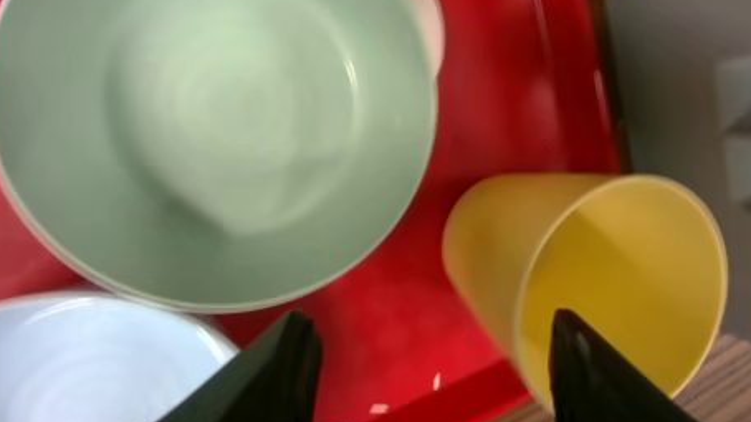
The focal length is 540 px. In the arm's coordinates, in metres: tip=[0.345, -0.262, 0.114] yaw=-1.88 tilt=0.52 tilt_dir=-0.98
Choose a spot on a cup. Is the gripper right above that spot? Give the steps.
Cup: pixel (597, 245)
Where the gripper would land: (358, 249)
Offset right in the image: about 0.095 m
Offset up in the image: about -0.009 m
Image right, in the arm's axes = (cos(yaw), sin(yaw)) = (cos(-1.88), sin(-1.88)) = (-0.304, -0.953)
Image up, in the arm's axes = (-sin(yaw), cos(yaw)) = (0.953, -0.304)
Move = offset right * image right + offset up * image up = 0.095 * (-0.304, -0.953) + (-0.009) * (0.953, -0.304) = (-0.037, -0.088) m
New position = tip + move = (0.345, -0.262) + (-0.037, -0.088) = (0.308, -0.350) m
Distance to move = sqrt((-0.037)^2 + (-0.088)^2) = 0.095 m
Lined up (within 0.02 m)? 0.095 >= 0.02, so no
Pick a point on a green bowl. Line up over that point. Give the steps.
Green bowl: pixel (209, 90)
Where the gripper would land: (358, 249)
Offset right in the image: about -0.042 m
Offset up in the image: about 0.047 m
Image right, in the arm's axes = (cos(yaw), sin(yaw)) = (cos(-1.88), sin(-1.88)) = (-0.304, -0.953)
Image up, in the arm's axes = (-sin(yaw), cos(yaw)) = (0.953, -0.304)
Move = offset right * image right + offset up * image up = -0.042 * (-0.304, -0.953) + 0.047 * (0.953, -0.304) = (0.058, 0.026) m
New position = tip + move = (0.345, -0.262) + (0.058, 0.026) = (0.403, -0.236) m
Distance to move = sqrt(0.058^2 + 0.026^2) = 0.064 m
Already lined up (within 0.02 m)? 0.064 >= 0.02, so no
